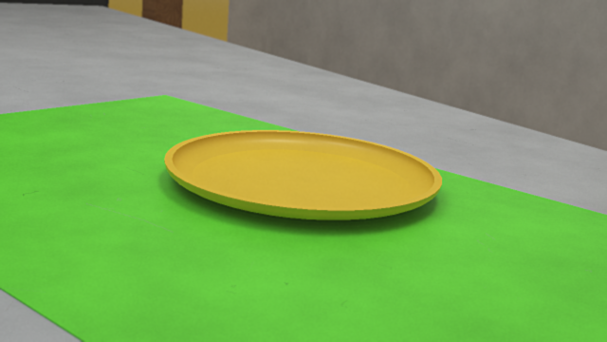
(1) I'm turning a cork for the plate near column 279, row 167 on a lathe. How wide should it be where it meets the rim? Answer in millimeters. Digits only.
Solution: 132
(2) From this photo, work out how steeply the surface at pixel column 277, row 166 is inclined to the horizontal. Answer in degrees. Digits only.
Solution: 0
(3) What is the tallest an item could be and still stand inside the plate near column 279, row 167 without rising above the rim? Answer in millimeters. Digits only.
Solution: 8
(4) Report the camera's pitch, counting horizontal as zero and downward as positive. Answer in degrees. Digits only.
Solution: 16
